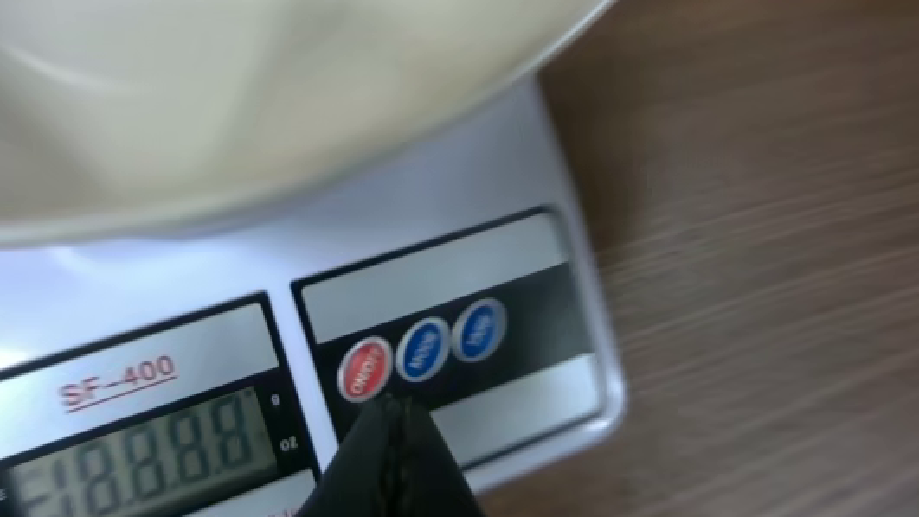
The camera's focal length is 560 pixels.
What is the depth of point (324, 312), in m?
0.127
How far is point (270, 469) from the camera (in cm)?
12.4
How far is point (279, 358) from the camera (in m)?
0.125
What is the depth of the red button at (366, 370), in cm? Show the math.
Actual span ≈ 1.2 cm
Endpoints: (338, 370), (390, 370)
Span in pixels = 390 - 338 = 52 px
Distance from the camera = focal length * actual span / span in pixels = 560 * 1.2 / 52 = 12.9 cm
